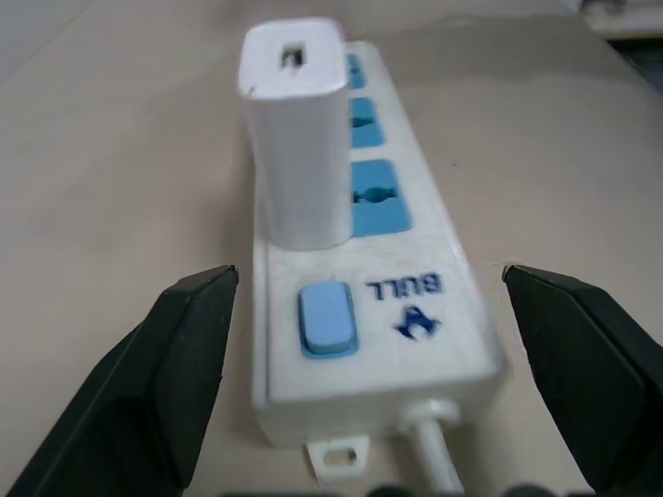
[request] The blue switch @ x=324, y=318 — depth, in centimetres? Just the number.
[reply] 8.7
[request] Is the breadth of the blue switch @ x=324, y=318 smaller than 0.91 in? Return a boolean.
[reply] True
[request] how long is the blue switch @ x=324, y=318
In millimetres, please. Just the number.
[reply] 17
